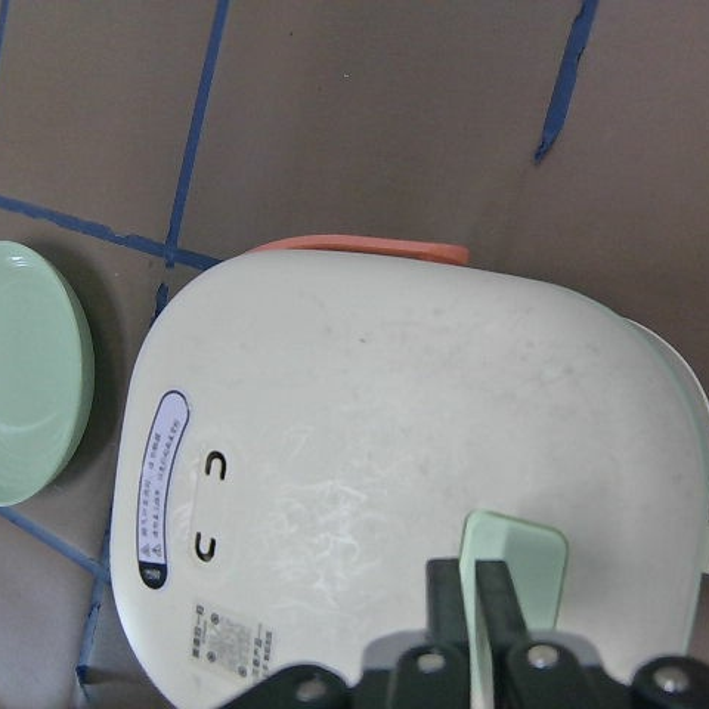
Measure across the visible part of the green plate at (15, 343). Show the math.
Physical span ~ 19.2 cm
Opposite edges: (15, 244), (15, 502)
Apparent span = 502 - 244 = 258 px
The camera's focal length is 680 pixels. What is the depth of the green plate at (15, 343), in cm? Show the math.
Depth = focal length * physical span / apparent span = 680 * 19.2 / 258 = 50.6 cm
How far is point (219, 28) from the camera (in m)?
0.447
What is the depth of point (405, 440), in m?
0.178
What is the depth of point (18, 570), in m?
0.538
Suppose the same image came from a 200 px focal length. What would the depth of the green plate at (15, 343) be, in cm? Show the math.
Depth = focal length * physical span / apparent span = 200 * 19.2 / 258 = 14.9 cm
